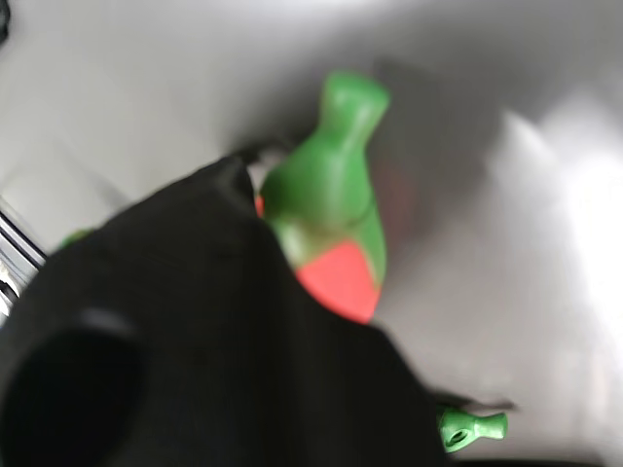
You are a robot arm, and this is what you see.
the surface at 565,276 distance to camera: 99 millimetres.
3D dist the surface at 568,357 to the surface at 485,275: 53 millimetres.
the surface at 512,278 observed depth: 109 millimetres.
